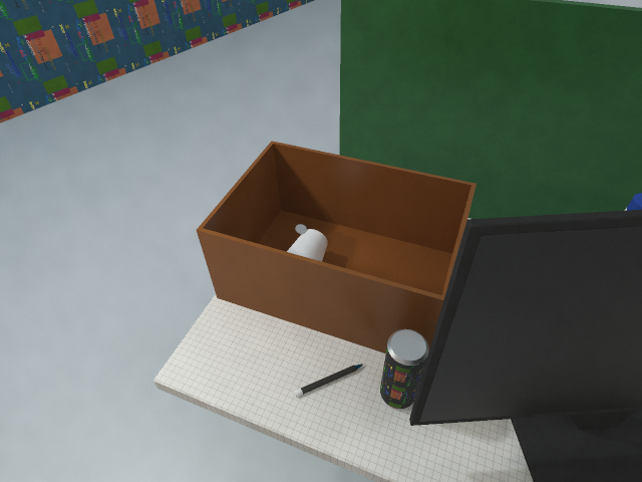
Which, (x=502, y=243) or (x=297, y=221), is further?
(x=297, y=221)

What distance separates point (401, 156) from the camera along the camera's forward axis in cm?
124.5

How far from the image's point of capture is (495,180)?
1183 millimetres

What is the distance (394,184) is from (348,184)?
90 millimetres

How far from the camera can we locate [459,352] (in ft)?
1.382

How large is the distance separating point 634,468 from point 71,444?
4.294 ft

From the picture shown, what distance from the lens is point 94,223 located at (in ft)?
6.132

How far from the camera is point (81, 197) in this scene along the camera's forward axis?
6.540 feet

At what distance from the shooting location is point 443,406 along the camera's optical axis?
0.504 m

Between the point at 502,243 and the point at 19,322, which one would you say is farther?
the point at 19,322

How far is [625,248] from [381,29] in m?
0.868

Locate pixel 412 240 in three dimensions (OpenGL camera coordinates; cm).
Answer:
(18.0, 0.1, -87.0)

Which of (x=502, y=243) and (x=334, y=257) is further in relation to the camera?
(x=334, y=257)

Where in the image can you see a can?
(403, 368)

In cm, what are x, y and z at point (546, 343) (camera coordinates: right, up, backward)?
(21.3, -9.7, -41.9)

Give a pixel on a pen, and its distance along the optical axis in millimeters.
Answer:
(326, 380), 670 millimeters

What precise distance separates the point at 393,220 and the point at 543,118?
48.1cm

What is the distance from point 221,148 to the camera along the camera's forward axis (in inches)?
88.47

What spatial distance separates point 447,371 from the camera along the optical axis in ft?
1.461
